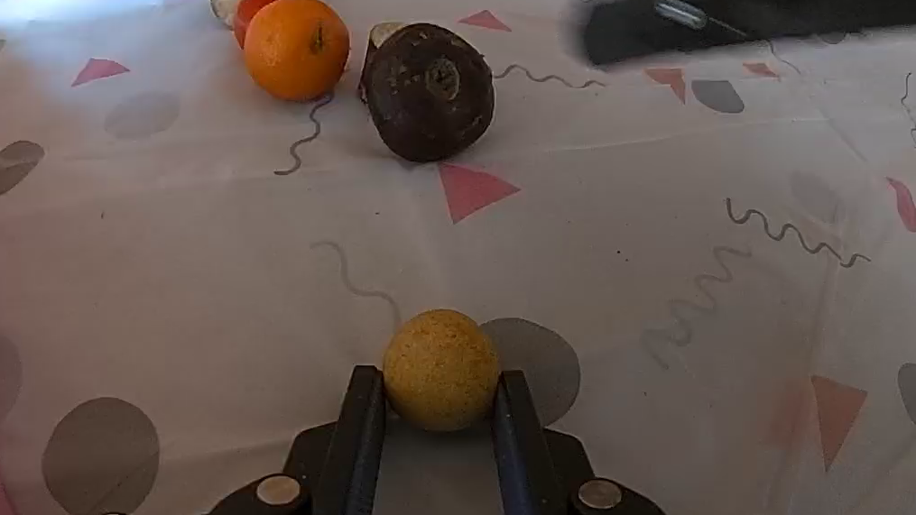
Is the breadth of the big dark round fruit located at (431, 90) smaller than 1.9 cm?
nope
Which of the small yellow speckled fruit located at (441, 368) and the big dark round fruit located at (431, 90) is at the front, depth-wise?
The small yellow speckled fruit is nearer.
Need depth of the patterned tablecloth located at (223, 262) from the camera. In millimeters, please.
Its depth is about 143 mm.
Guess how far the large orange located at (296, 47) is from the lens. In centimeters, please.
Depth: 17.7 cm.
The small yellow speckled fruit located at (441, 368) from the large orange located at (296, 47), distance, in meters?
roughly 0.125 m
